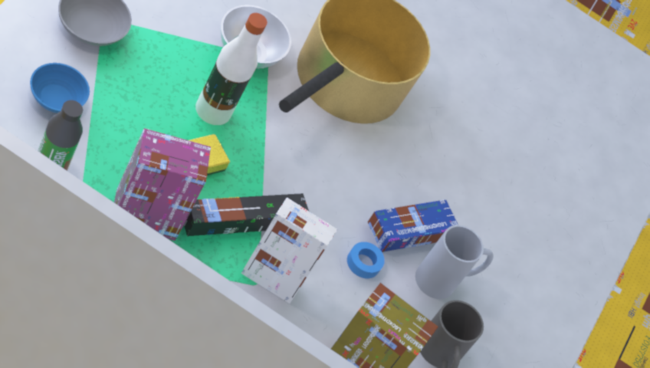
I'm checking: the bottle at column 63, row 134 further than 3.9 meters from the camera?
No
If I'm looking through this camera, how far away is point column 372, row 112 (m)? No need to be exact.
About 2.7 meters
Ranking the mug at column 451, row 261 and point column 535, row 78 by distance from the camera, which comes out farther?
Point column 535, row 78
